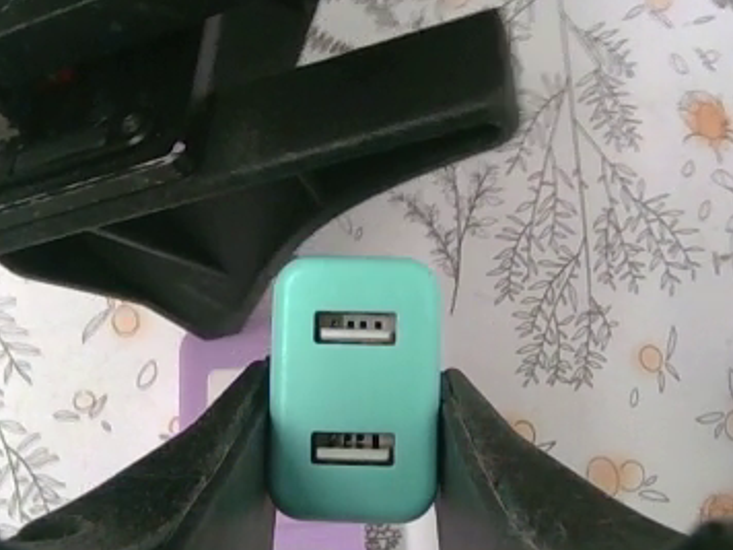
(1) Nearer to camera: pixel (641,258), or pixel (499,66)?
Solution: Pixel (499,66).
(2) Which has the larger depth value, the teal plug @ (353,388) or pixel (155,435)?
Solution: Pixel (155,435).
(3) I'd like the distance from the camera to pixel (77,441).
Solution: About 9.3 in.
